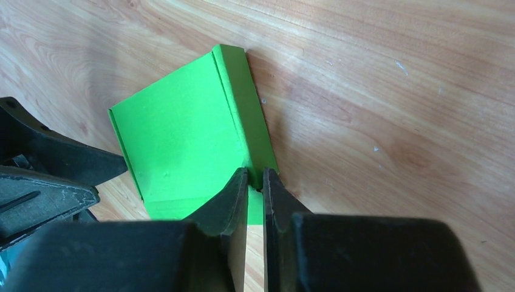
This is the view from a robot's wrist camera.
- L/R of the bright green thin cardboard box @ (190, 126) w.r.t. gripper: left
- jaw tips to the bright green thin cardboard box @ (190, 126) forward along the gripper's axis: 3 centimetres
